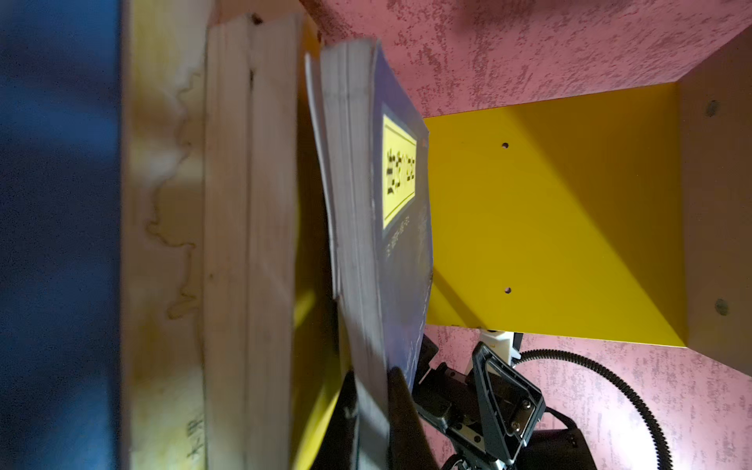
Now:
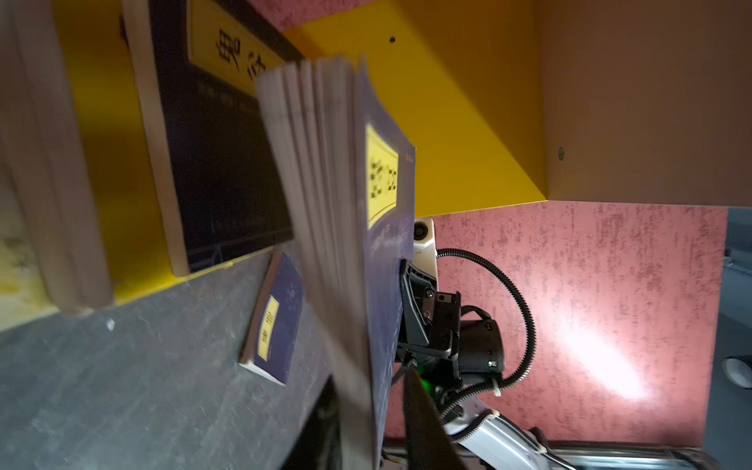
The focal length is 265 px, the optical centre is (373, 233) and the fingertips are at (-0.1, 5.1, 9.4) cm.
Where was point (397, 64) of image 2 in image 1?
[508, 169]
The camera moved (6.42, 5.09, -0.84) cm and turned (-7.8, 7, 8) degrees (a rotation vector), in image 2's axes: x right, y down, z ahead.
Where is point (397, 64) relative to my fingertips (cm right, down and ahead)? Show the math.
Same point in image 1: (508, 169)
Lens distortion: small
With the camera's turn undone = (508, 169) rotated by (7.8, -7, -8) degrees = (462, 118)
Shift in x = 462 − 397 = 65 px
Pixels from centre = 462 − 373 = 89 px
Depth = (focal length × move right − pixels from centre × move ahead) ÷ shift = (265 × 6.42 − 89 × (-0.84)) ÷ 65 = (1701.3 − (-74.76)) ÷ 65 = 1776.06 ÷ 65 = 27.3 cm
Right of the camera ≈ 2.5 cm
Down from the camera ≈ -16.4 cm
Offset = (right, down, depth) − fingertips = (2.5, -16.4, 27.3) − (-0.1, 5.1, 9.4) = (2.6, -21.5, 17.9) cm
Between the fingers? no
